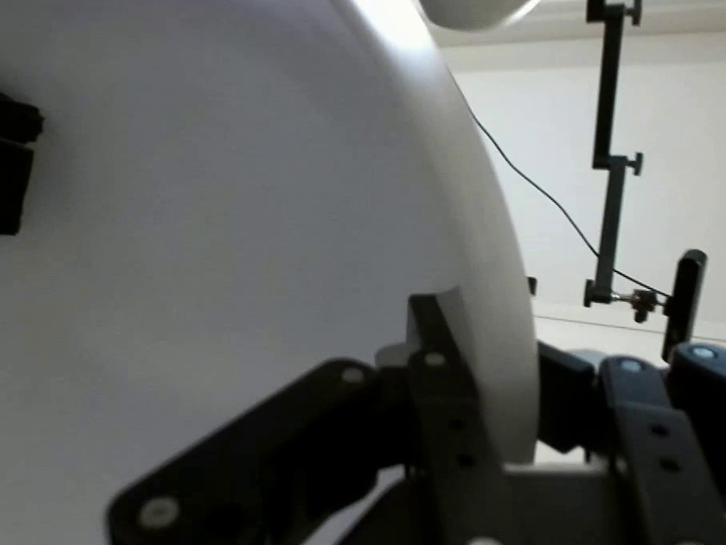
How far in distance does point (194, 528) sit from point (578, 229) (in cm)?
188.2

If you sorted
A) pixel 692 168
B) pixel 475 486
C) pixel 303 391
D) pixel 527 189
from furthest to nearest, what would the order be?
pixel 527 189 → pixel 692 168 → pixel 303 391 → pixel 475 486

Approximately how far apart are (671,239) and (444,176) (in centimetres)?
175.6

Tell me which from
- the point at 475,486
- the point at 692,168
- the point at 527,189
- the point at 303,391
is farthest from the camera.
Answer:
the point at 527,189

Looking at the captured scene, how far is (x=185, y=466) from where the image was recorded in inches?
3.57

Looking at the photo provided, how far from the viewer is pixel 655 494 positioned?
81 millimetres

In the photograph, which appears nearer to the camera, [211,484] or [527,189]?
[211,484]

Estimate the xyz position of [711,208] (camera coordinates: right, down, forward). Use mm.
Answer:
(940, -173, 1636)

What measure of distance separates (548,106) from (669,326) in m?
1.155

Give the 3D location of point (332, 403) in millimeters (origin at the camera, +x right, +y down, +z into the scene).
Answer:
(-6, 24, 108)

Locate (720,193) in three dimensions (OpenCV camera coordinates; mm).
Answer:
(962, -214, 1630)

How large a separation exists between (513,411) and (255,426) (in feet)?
0.178

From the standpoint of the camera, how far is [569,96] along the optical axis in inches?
73.08

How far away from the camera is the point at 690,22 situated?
163.7 centimetres

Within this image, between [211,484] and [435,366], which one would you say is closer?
[211,484]

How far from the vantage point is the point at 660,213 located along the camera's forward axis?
5.507 ft

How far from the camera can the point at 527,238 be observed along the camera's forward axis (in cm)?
189.8

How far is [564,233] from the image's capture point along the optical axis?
1.860 meters

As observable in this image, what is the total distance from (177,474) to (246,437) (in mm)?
13

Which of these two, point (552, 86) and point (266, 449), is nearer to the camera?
point (266, 449)

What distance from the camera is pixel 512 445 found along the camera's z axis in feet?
0.404

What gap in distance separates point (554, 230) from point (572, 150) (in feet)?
0.829

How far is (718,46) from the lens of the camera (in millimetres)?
1631
